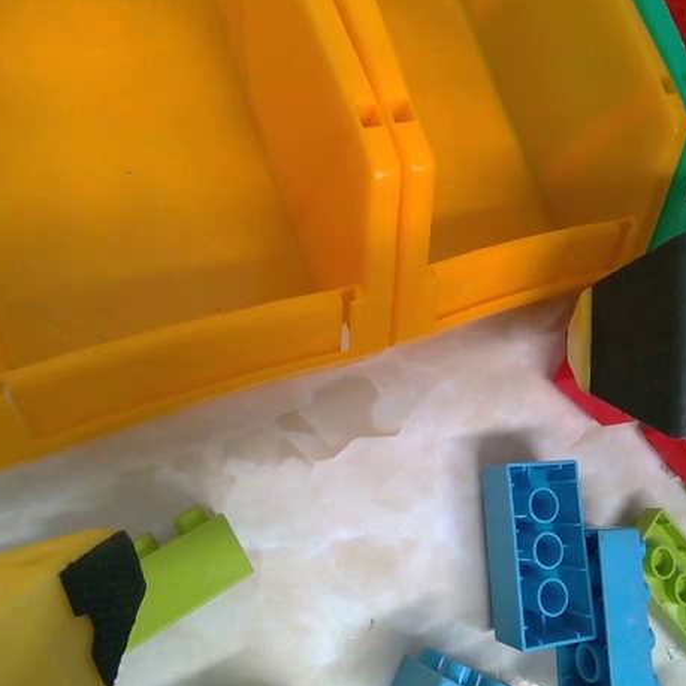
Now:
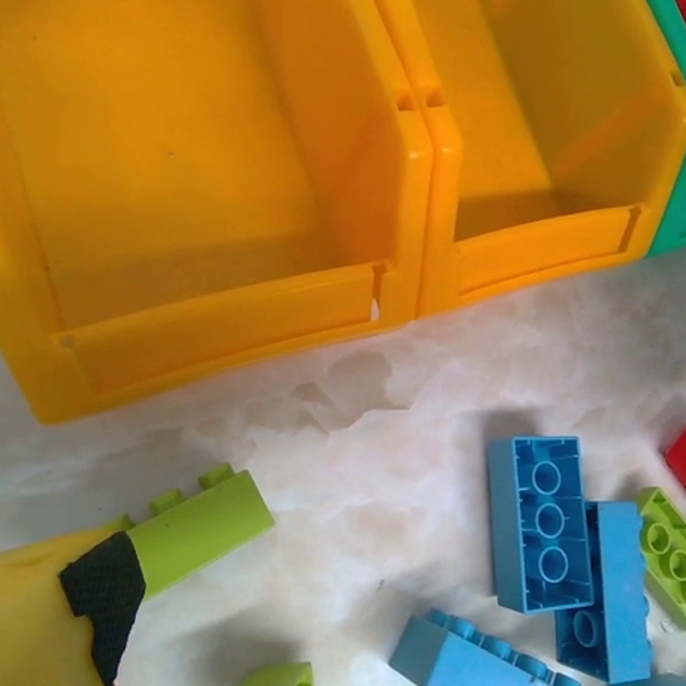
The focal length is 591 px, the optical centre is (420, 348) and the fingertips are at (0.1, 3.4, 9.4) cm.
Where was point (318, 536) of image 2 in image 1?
[303, 575]
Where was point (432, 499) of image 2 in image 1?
[424, 530]
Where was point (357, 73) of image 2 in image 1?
[319, 87]
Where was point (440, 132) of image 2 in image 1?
[408, 149]
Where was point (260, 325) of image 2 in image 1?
[221, 358]
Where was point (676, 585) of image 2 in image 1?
[681, 610]
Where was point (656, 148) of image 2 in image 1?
[647, 159]
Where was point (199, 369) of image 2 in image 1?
[161, 406]
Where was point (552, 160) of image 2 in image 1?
[538, 169]
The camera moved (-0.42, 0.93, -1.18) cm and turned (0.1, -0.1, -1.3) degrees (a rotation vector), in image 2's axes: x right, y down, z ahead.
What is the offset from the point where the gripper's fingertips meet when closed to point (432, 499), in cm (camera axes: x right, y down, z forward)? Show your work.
In image 1: (424, 530)
Lens distortion: small
Corrected for the turn = (424, 530) rotated by (-0.1, 0.1, 1.3) degrees = (421, 531)
Parallax in y = 531 - 499 = 32 px
Pixels from centre = 531 - 348 = 183 px
Depth = (focal length * move down - pixels from centre * move ahead) / parallax = (591 * 0.93 - 183 * (-1.18)) / 32 = (549.63 - (-215.94)) / 32 = 765.57 / 32 = 23.9 cm
Right of the camera = (x - centre x) * depth / focal length = (432 - 420) * 23.9 / 591 = 0.5 cm
Down from the camera = (y - centre y) * depth / focal length = (499 - 348) * 23.9 / 591 = 6.1 cm
Offset = (right, down, depth) - fingertips = (0.5, 6.1, 23.9) - (0.1, 3.4, 9.4) = (0.4, 2.7, 14.5) cm
If I closed now, would that point be between the fingertips? no
